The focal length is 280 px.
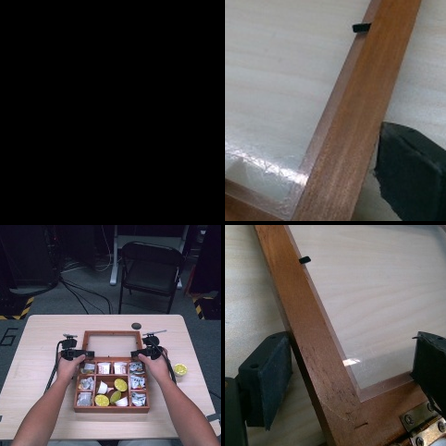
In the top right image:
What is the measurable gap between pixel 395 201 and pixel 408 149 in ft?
0.06

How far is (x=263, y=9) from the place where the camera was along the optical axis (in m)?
0.18

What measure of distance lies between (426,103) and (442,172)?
3.37 inches

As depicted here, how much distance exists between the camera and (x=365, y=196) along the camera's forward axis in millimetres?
138

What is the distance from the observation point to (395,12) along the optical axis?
13.7cm

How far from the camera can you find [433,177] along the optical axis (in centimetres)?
7.5

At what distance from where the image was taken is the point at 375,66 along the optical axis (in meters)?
0.12

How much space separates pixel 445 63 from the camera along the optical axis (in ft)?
0.53

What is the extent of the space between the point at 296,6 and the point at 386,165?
12.7 centimetres

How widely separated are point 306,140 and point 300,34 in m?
0.07

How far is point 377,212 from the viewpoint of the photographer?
135 mm

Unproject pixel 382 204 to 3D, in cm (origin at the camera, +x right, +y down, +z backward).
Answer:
(2.1, 4.4, -13.7)

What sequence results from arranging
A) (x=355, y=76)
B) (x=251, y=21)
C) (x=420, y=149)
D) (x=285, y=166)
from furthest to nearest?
(x=251, y=21), (x=285, y=166), (x=355, y=76), (x=420, y=149)

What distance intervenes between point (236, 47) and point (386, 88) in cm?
10.4

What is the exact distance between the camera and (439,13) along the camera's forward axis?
0.568ft

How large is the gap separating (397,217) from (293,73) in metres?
0.09

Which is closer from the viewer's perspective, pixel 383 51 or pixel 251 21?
pixel 383 51

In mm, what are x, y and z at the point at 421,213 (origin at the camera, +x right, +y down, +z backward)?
(22, 27, -79)

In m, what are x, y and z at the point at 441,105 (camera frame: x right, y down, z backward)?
(0.050, -0.002, -0.153)

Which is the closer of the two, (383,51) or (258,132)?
(383,51)

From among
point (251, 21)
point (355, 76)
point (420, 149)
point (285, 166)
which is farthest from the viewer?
point (251, 21)

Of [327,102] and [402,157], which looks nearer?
[402,157]

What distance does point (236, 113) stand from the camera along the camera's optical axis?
156 mm
